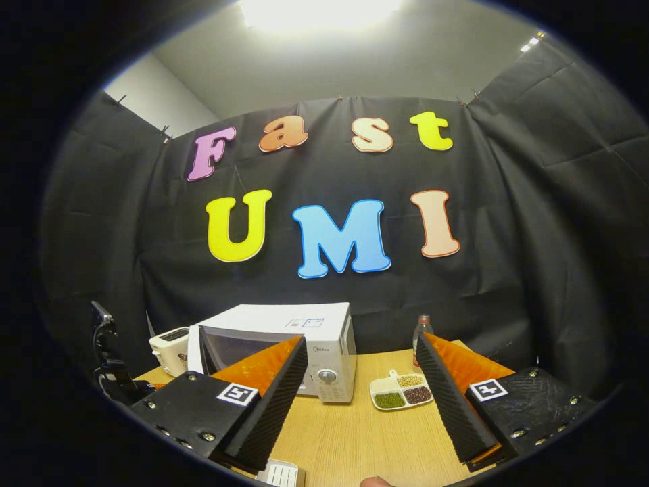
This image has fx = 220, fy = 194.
farther from camera: the surface at (x=213, y=197) or the surface at (x=391, y=329)?
=> Looking at the surface at (x=213, y=197) and the surface at (x=391, y=329), the one further back is the surface at (x=213, y=197).
in the picture how much farther away the surface at (x=518, y=191) is than the surface at (x=541, y=214)
Report lengths in inches.
=> Relative to the camera, the surface at (x=518, y=191) is deeper than the surface at (x=541, y=214) by 3.9 inches.
How much deeper does the surface at (x=381, y=311) sit in the image than the surface at (x=454, y=391)? Report lengths in inches.
=> The distance from the camera to the surface at (x=381, y=311) exceeds that to the surface at (x=454, y=391) by 26.4 inches.
Give me the range from the camera to the surface at (x=286, y=220). Report lengths in inches.
=> Relative to the camera, the surface at (x=286, y=220) sits at a depth of 32.5 inches.
What's the as-the-crow-flies distance from the surface at (x=541, y=214) to the surface at (x=454, y=391)? Report lengths in inches.
=> The distance from the surface at (x=541, y=214) to the surface at (x=454, y=391) is 32.7 inches.
